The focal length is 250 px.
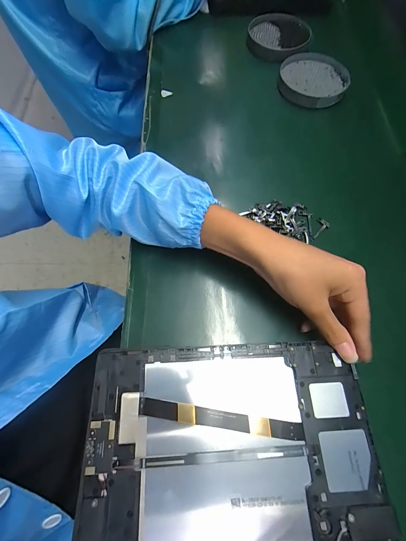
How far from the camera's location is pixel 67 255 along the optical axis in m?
1.125

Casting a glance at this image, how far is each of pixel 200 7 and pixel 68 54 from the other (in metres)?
0.301

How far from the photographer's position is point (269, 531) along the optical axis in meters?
0.188

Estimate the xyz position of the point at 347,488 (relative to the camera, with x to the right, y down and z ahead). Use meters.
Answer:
(0.115, 0.175, 0.202)

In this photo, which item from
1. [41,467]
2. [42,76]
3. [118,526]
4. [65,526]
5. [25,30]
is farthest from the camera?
[42,76]

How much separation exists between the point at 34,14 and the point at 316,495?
0.884 meters

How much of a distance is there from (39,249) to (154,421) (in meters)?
1.157

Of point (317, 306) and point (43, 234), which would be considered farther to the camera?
point (43, 234)

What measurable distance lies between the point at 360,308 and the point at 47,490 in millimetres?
384

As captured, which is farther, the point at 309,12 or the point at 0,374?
the point at 309,12

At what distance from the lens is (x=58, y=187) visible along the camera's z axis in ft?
0.797

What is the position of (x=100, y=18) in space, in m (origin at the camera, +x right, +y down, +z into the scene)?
(-0.177, -0.437, 0.437)

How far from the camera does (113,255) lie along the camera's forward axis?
3.709ft

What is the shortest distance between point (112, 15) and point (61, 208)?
41.9 centimetres

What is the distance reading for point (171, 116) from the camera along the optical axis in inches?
18.29

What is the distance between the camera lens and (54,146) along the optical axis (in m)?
0.251

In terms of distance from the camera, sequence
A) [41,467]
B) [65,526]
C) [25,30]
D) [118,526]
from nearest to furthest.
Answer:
[118,526] → [41,467] → [65,526] → [25,30]

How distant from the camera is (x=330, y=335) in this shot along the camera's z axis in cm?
23.6

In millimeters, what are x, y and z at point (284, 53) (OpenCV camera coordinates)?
(140, -374, 436)

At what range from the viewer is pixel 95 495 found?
194mm

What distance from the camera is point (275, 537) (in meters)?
0.186
